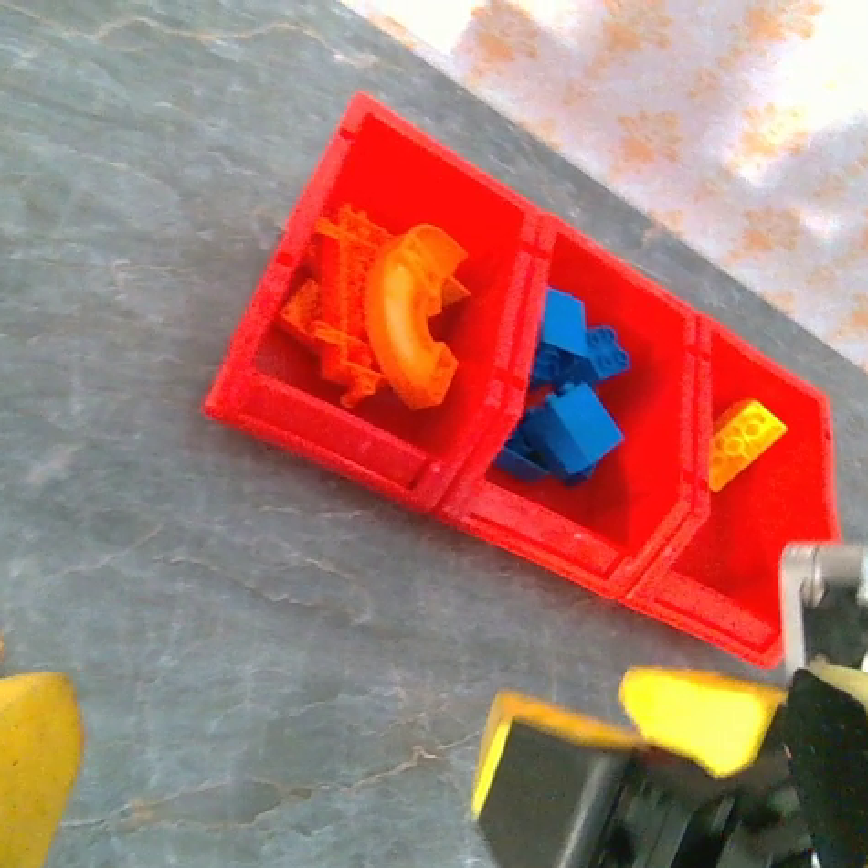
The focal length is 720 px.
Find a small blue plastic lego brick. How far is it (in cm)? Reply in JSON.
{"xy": [571, 430], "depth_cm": 38.1}
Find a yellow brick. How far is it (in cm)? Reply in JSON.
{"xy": [746, 434], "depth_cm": 47.7}
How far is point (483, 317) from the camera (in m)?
0.381
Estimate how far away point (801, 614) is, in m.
0.185
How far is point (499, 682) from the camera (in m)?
0.371
